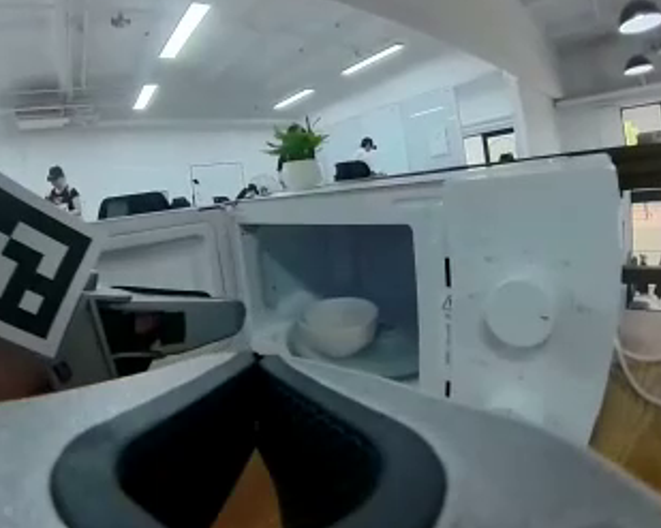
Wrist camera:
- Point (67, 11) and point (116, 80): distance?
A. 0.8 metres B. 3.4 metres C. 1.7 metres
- C
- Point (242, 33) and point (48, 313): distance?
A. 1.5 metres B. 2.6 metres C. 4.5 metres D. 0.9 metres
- C
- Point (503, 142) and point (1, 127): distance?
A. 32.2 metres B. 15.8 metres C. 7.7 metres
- C
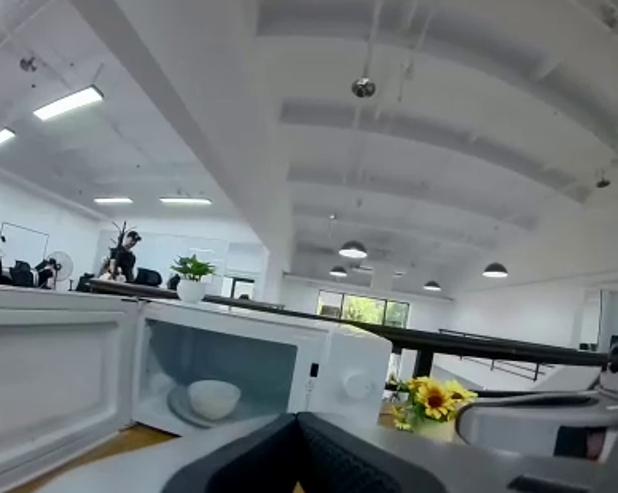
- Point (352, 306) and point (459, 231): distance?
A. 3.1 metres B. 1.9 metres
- A
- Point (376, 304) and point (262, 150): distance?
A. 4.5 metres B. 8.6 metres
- A
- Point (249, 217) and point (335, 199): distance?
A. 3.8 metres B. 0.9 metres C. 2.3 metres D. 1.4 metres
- C
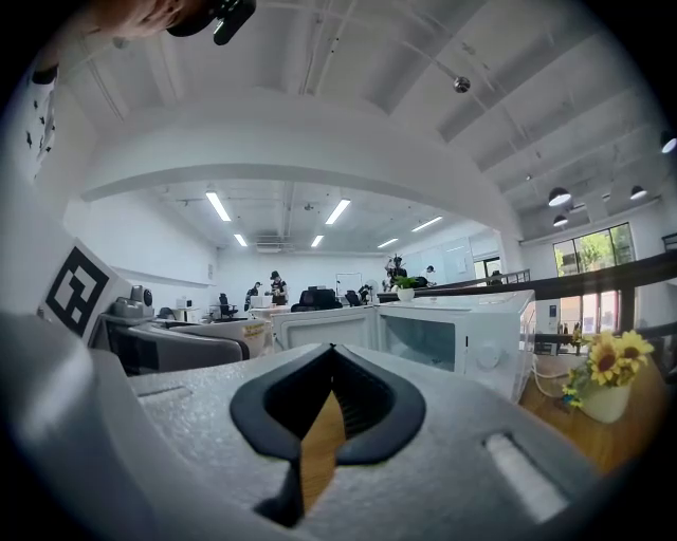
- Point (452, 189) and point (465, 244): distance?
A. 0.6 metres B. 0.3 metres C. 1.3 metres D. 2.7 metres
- D
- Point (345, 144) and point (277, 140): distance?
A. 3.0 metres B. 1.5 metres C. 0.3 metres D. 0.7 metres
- D
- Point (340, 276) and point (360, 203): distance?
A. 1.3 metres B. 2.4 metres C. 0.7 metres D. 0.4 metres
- B
